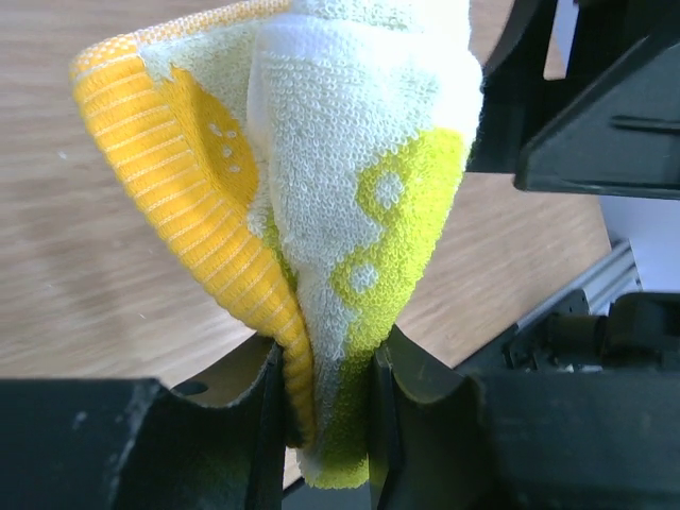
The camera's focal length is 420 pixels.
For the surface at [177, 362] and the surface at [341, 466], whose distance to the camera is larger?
the surface at [177, 362]

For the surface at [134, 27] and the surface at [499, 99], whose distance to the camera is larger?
the surface at [134, 27]

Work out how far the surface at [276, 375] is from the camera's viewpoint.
around 0.09 metres

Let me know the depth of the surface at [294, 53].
around 0.08 metres

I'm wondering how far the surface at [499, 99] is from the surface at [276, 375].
around 0.18 metres

